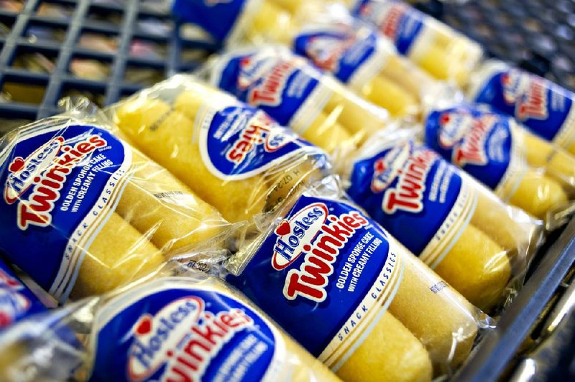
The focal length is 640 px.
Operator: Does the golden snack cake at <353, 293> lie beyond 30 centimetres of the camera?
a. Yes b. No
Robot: b
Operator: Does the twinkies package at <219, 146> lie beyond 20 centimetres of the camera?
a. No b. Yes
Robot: b
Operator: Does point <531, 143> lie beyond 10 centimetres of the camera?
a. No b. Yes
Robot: b
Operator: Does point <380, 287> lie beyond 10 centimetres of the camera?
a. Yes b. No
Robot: a
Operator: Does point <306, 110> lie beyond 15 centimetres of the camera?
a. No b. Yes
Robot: b
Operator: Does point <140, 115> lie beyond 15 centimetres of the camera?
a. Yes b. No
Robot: a
